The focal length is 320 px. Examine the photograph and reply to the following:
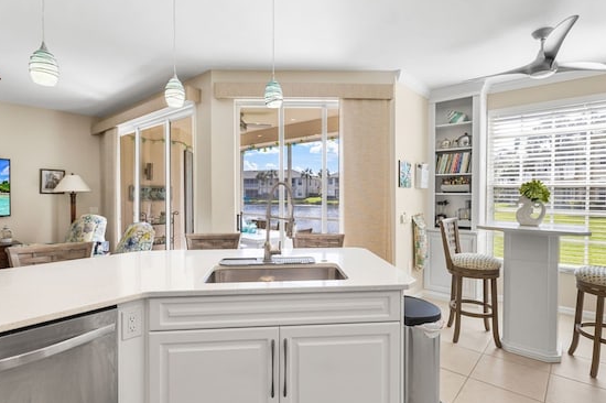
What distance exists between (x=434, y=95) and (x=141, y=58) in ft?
11.5

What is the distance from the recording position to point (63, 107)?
16.9 feet

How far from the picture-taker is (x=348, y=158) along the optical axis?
3592 millimetres

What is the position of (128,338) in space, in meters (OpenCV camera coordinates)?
(-0.71, 0.56, 1.36)

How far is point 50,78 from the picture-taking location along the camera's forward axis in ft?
5.59

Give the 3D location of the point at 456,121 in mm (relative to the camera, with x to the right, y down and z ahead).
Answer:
(2000, -1041, 4132)

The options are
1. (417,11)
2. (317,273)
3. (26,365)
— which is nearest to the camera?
(26,365)

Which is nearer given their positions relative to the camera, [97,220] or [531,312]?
[531,312]

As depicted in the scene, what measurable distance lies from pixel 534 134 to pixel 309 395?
12.9ft

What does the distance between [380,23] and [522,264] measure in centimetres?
227

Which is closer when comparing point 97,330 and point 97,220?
point 97,330

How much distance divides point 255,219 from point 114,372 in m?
2.48

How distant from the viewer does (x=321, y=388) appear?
146cm

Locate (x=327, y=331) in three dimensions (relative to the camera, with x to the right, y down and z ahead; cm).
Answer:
(11, 58, 146)

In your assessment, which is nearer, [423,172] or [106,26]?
[106,26]

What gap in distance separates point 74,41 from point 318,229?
2946mm

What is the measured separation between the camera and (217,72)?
3.52 meters

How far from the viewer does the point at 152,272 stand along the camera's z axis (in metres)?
1.69

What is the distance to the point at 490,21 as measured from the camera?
2.48 m

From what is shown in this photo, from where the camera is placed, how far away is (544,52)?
246 cm

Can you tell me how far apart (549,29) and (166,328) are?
342 centimetres

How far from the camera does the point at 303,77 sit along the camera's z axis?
3.55 m

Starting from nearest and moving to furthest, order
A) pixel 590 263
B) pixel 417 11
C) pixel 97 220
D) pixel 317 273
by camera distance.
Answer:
pixel 317 273
pixel 417 11
pixel 590 263
pixel 97 220
